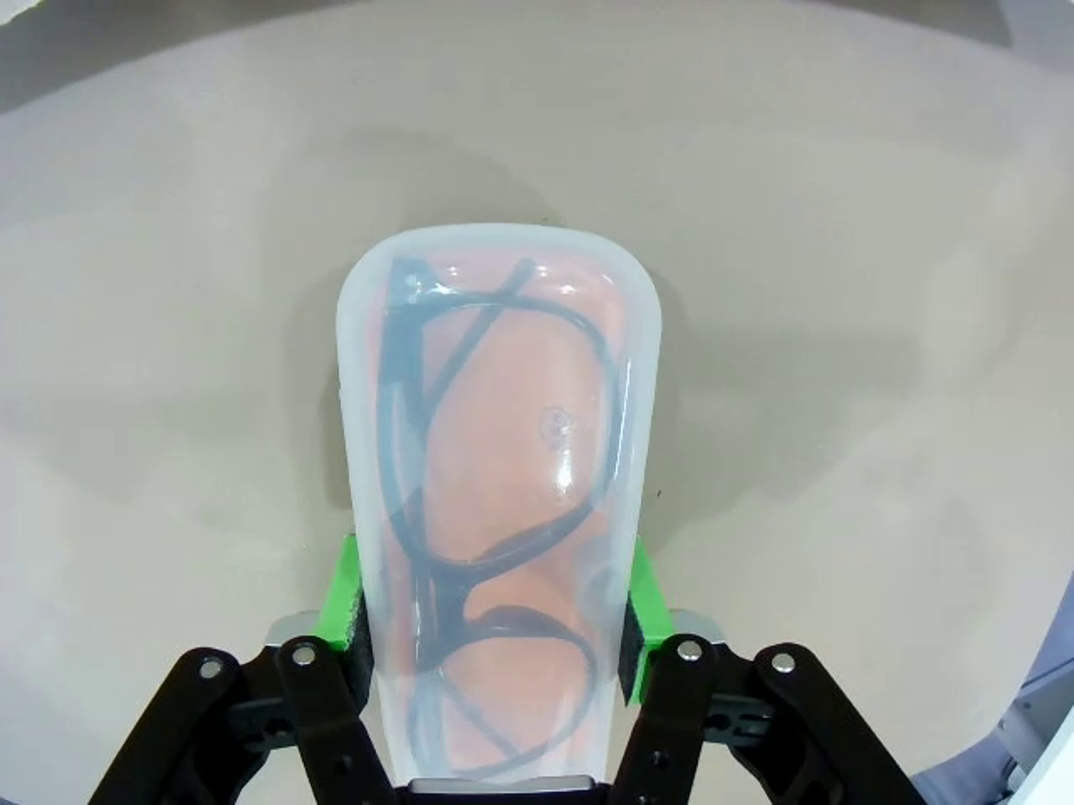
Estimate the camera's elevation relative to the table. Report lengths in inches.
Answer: 5.3 in.
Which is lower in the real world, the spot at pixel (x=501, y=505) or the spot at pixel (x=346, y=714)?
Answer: The spot at pixel (x=501, y=505).
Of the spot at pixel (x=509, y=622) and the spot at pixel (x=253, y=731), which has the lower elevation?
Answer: The spot at pixel (x=509, y=622).
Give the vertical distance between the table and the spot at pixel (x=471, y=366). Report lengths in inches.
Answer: 1.0 in.
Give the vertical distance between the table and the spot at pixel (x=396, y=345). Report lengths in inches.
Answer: 1.0 in.
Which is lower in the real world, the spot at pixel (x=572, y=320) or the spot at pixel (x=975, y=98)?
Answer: The spot at pixel (x=975, y=98).
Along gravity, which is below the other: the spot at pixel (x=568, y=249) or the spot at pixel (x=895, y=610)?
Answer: The spot at pixel (x=895, y=610).
